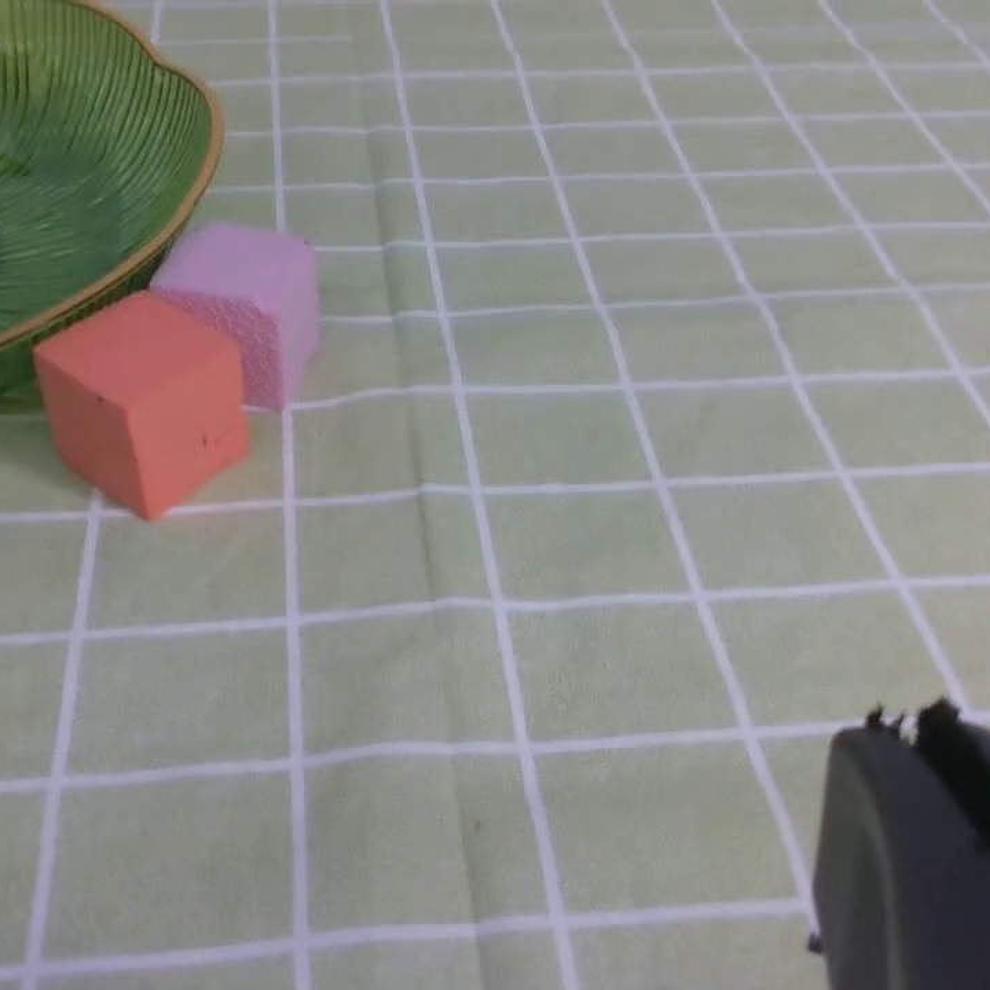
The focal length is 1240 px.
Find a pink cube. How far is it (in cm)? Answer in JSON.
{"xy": [242, 270], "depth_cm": 34.7}
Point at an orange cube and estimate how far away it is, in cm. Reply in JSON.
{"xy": [138, 369], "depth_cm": 31.5}
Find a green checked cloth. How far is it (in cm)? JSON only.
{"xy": [773, 442], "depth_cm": 36.2}
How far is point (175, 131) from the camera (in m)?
0.408
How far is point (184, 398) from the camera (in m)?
0.317
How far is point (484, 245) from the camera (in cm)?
43.8
